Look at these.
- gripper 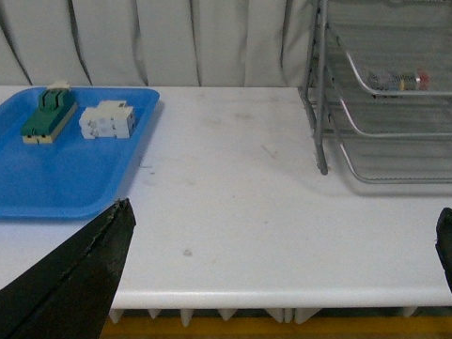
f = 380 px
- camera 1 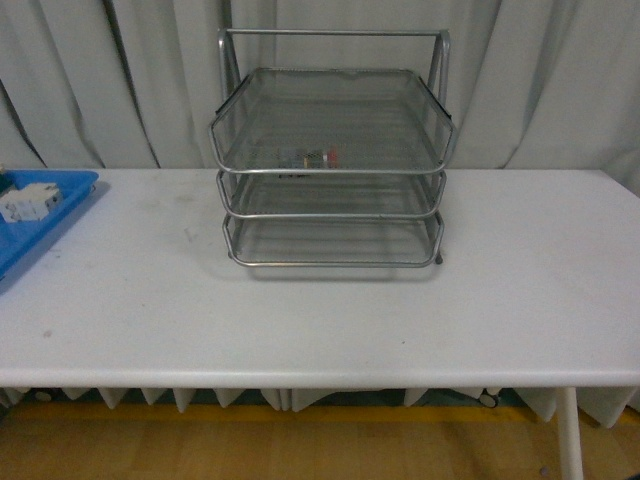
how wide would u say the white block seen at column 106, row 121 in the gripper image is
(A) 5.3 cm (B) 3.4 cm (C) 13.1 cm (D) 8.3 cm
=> D
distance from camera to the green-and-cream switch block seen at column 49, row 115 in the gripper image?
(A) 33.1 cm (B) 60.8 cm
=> B
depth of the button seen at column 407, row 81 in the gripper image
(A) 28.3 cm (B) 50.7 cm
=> B
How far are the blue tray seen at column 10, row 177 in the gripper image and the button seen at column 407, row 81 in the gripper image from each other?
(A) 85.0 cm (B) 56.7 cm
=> B
